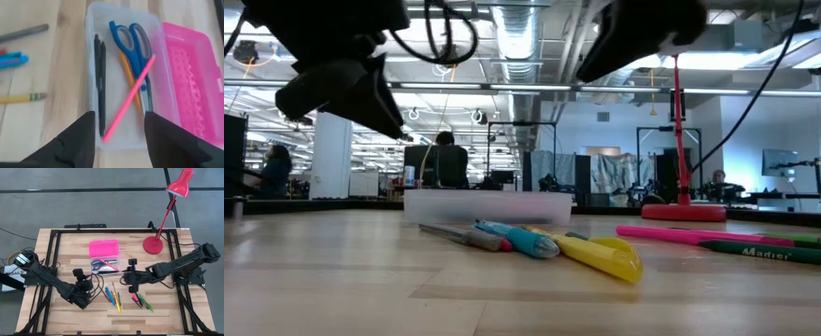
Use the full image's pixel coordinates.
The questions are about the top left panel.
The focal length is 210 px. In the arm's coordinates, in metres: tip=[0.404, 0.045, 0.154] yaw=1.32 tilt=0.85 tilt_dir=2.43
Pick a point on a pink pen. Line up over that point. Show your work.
Pink pen: pixel (129, 100)
Where the gripper would land: (46, 145)
Offset right in the image ≈ 0.109 m
Offset up in the image ≈ 0.066 m
Image right, in the arm's axes = (cos(yaw), sin(yaw)) = (cos(1.32), sin(1.32)) = (0.248, 0.969)
Image up, in the arm's axes = (-sin(yaw), cos(yaw)) = (-0.969, 0.248)
Move = offset right · image right + offset up · image up = 0.109 · (0.248, 0.969) + 0.066 · (-0.969, 0.248) = (-0.037, 0.122) m
Target = tip + move = (0.404, 0.045) + (-0.037, 0.122) = (0.367, 0.167) m
Distance to move = √((-0.037)² + 0.122²) = 0.127 m
Lined up to begin with (within 0.02 m)? 0.127 ≥ 0.02, so no
